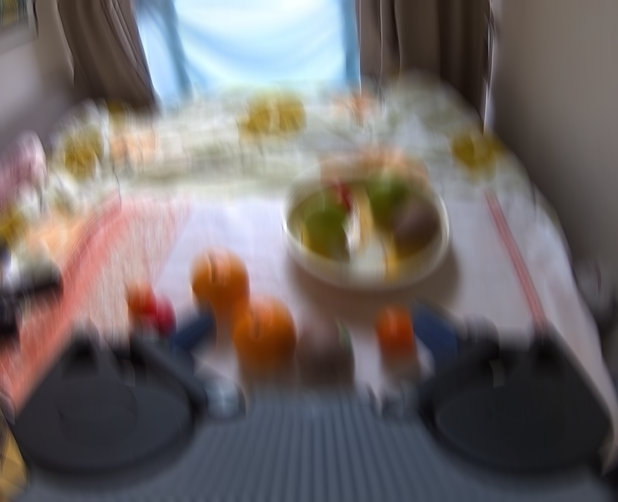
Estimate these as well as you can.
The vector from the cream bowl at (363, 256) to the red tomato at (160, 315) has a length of 23.1cm.
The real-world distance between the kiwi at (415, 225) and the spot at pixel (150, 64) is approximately 172.0cm.
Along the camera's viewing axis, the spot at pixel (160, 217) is 43.8cm out.
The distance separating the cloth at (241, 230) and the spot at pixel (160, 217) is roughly 15.0cm.
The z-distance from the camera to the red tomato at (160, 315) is 28.9cm.
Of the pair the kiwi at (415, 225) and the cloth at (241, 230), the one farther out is the cloth.
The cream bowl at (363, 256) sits 34.3cm from the camera.
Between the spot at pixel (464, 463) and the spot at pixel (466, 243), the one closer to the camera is the spot at pixel (464, 463).
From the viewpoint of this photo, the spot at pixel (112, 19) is 94.6cm away.
